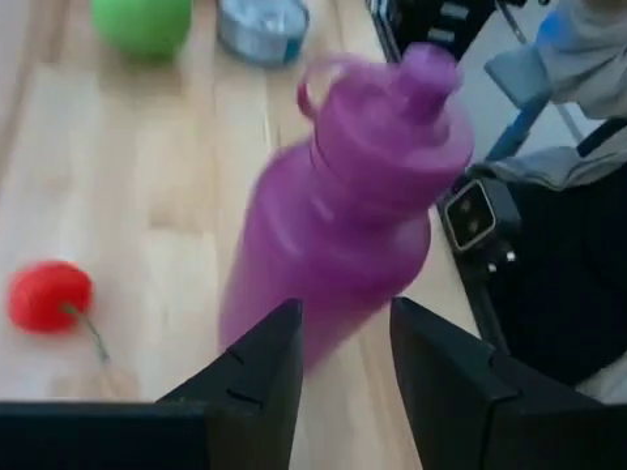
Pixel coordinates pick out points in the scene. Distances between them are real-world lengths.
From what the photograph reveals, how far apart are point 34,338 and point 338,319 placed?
0.17 meters

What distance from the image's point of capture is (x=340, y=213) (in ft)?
0.44

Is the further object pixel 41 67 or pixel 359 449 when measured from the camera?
pixel 41 67

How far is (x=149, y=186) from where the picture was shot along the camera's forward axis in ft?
0.96

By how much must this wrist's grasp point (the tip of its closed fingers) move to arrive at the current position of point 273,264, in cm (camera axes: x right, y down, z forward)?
(-2.4, -1.0, 4.3)

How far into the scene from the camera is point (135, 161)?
0.30m

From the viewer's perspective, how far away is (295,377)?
8.6 cm

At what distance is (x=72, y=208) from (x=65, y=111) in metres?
0.09

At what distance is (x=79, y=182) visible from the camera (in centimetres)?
27.8

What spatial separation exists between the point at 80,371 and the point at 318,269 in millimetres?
159

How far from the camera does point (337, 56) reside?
1.432 feet

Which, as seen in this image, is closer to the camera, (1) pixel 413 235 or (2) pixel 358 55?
(1) pixel 413 235

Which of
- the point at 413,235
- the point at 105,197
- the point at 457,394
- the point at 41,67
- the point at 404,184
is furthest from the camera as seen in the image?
the point at 41,67

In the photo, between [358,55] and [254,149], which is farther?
[358,55]

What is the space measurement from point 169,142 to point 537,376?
0.30m

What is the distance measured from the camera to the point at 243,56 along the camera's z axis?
1.271 ft

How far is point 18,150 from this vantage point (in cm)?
27.7

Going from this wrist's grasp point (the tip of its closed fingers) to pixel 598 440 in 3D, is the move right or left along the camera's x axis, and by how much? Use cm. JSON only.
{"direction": "right", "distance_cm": 1.8}

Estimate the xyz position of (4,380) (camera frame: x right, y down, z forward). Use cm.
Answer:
(-15.5, 7.3, 20.9)

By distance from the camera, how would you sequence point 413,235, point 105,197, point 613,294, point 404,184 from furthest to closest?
point 613,294 > point 105,197 > point 413,235 > point 404,184

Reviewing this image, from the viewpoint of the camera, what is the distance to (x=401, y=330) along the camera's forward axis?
0.10 m

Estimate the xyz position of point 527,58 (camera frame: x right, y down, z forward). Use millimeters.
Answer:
(299, -248, 591)

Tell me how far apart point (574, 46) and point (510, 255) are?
39.6 centimetres

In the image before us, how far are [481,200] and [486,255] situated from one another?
0.134 feet

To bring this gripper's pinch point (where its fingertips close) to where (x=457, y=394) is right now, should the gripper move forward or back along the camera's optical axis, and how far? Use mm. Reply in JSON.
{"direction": "back", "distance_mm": 40}

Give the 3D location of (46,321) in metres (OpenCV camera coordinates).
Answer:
(-0.133, 0.043, 0.207)

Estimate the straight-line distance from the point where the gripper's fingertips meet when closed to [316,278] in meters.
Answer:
0.04
